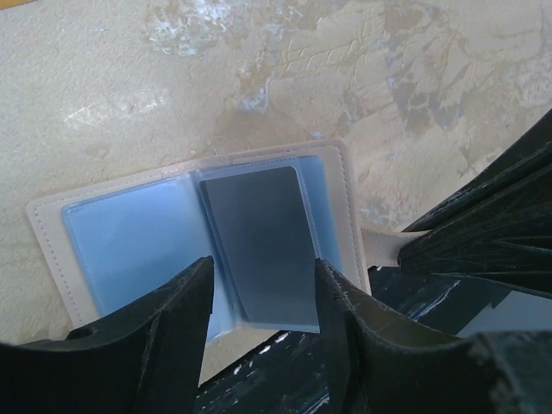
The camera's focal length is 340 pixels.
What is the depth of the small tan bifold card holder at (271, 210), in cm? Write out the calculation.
Physical span ≈ 14.0 cm
Edges: (53, 276), (359, 229)
Span in pixels = √((359 - 53)² + (276 - 229)²) = 310 px
Distance = focal length × physical span / span in pixels = 340 × 14.0 / 310 = 15.4 cm
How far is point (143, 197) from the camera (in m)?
0.167
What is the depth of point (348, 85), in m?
0.222
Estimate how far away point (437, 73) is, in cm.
26.5
